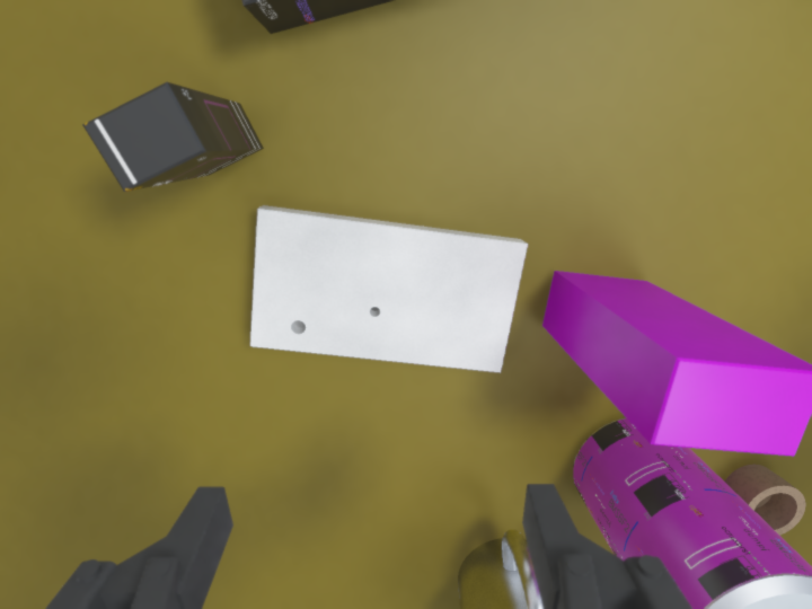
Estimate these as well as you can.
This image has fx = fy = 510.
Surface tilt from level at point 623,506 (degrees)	90
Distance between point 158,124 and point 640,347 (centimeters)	17
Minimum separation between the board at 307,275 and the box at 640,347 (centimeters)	2
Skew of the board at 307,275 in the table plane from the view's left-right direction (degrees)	8
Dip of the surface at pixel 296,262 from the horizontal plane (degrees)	0
